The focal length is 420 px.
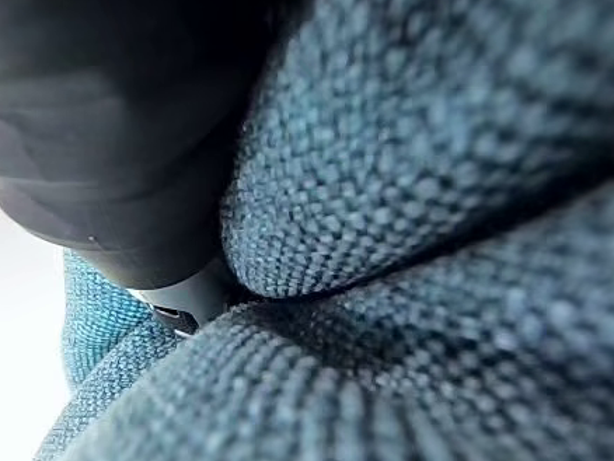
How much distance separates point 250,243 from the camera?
64mm

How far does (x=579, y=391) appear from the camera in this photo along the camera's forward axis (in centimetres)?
4.3

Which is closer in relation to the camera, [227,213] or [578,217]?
[578,217]

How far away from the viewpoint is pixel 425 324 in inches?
2.06

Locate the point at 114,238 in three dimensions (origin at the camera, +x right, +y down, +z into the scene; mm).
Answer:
(-29, 1, 62)

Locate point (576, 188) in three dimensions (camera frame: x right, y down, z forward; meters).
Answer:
(0.026, -0.004, 0.045)

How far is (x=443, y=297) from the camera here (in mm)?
51

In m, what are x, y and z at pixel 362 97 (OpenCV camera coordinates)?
(0.006, -0.014, 0.045)

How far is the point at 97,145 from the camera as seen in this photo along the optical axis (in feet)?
0.161

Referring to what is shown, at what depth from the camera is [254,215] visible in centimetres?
6.0

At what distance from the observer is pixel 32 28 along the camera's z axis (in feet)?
0.123

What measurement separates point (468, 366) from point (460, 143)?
25 millimetres

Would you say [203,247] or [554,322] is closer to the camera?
[554,322]

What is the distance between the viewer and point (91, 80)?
4.3cm

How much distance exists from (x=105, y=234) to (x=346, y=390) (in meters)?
0.041

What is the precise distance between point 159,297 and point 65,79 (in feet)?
0.142

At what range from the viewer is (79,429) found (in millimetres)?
84

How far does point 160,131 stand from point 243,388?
34mm

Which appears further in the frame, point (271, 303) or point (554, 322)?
point (271, 303)
